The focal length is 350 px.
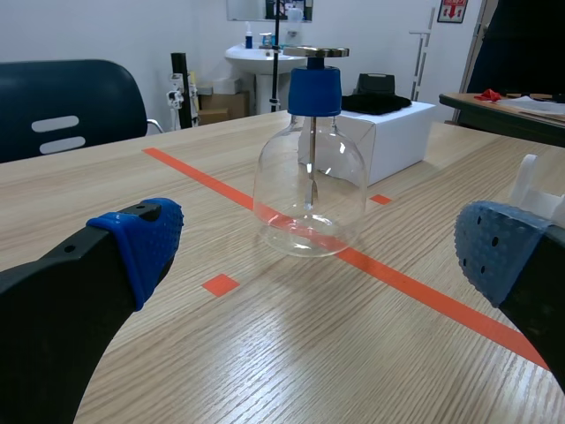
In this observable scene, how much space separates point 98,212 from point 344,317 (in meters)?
0.258

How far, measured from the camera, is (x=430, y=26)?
7.782 feet

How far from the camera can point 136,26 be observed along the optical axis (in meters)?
1.947

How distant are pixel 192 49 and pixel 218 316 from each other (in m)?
2.545

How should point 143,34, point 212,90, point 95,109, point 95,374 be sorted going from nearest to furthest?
point 95,374 < point 95,109 < point 143,34 < point 212,90

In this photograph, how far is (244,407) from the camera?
0.557 feet

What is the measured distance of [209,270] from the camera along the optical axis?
0.264 m

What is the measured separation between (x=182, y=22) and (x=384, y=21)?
1.434 meters

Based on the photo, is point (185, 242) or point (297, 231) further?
point (185, 242)

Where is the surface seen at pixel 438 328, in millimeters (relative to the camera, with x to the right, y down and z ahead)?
(98, 71, 221)

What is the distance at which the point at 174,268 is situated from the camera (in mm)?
264

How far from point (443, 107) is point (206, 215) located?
2.724 m

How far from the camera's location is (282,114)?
73.5cm

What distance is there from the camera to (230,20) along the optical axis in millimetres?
2476

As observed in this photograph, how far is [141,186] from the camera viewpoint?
1.291 feet

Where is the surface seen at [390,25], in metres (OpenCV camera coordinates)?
(0.768, -1.410, 2.512)

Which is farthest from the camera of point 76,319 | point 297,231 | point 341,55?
point 297,231

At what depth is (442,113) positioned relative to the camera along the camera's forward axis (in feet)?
8.606

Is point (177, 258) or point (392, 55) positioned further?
point (392, 55)

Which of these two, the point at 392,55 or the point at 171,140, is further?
the point at 392,55

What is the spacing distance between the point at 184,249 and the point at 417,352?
19.0 centimetres

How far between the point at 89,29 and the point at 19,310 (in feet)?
7.112

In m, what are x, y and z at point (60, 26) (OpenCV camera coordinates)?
(-1.071, -0.916, 1.636)
